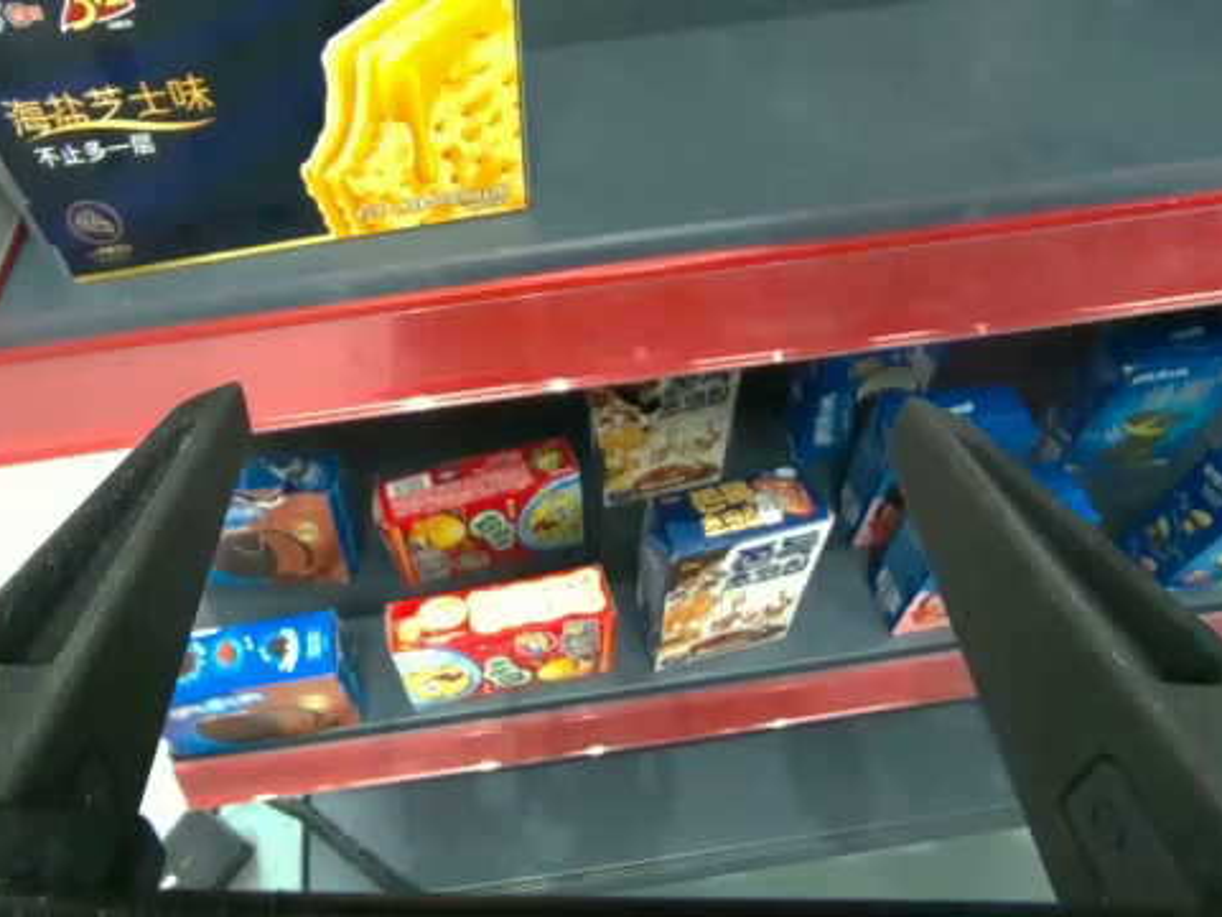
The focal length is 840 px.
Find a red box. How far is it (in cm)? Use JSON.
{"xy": [482, 510], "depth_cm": 59.4}
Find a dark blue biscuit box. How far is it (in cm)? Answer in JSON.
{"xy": [1159, 378], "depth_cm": 59.4}
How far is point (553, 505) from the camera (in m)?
0.609
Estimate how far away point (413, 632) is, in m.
0.560
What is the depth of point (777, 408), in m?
0.702
